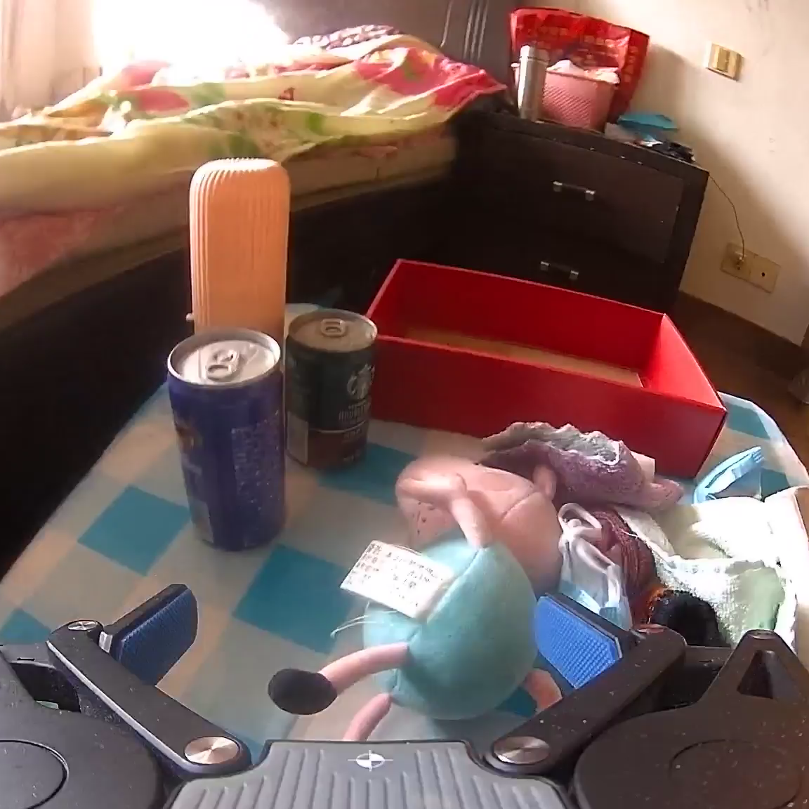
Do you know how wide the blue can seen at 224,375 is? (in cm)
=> 4.9 cm.
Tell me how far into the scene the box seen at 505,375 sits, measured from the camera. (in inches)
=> 13.8 in.
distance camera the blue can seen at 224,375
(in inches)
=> 8.6 in.
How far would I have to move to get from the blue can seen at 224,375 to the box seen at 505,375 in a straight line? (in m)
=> 0.206 m.
